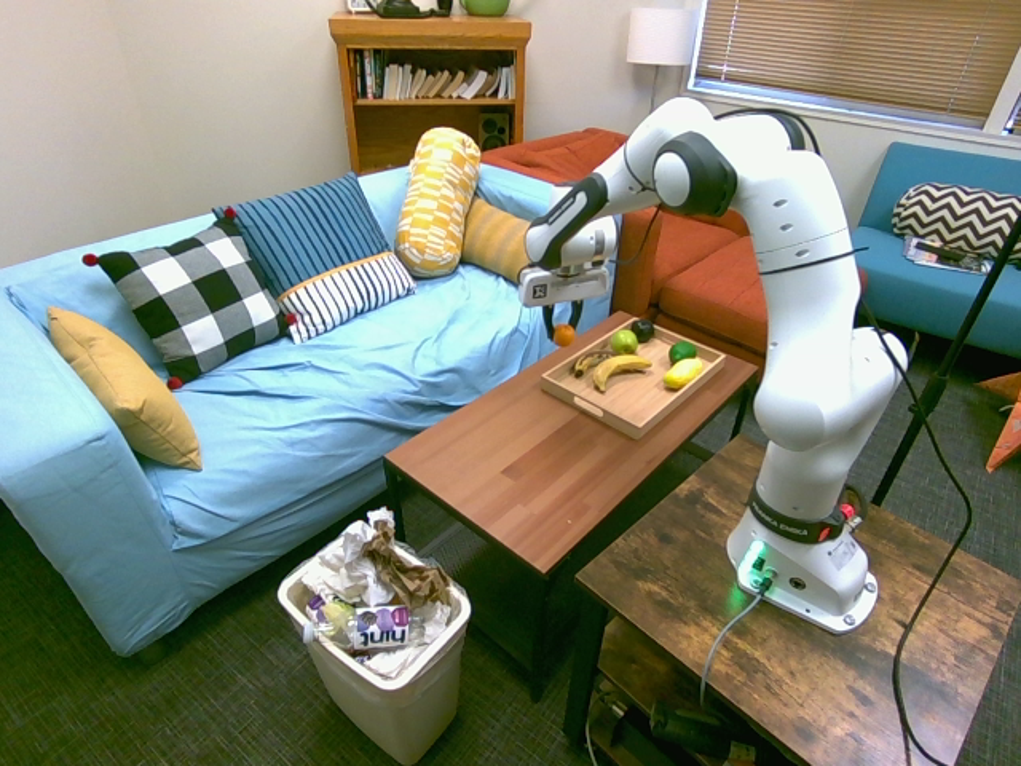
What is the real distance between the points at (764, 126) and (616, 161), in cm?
23.8
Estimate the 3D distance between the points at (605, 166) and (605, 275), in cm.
37.2
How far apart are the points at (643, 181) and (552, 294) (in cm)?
41.8
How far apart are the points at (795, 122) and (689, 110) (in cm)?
13.6
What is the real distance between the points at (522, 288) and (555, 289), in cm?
7.1
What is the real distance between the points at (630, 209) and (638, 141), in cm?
11.3
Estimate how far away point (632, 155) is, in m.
0.946
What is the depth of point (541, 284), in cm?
131.8
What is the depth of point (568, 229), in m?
1.069
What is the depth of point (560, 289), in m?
1.336
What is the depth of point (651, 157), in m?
0.912
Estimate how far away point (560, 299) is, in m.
1.349
